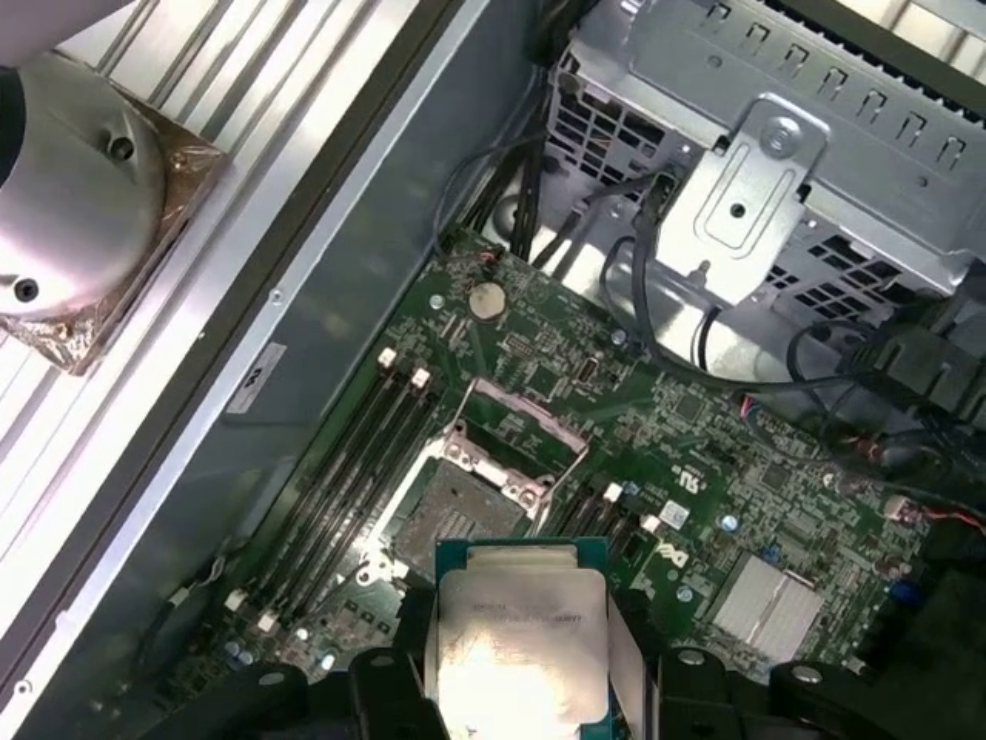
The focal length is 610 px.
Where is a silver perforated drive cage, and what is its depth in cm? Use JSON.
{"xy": [829, 201], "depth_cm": 25.5}
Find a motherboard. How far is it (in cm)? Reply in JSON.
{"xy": [504, 412], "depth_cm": 33.0}
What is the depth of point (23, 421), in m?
0.36
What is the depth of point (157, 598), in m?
0.27
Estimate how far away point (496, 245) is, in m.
0.32
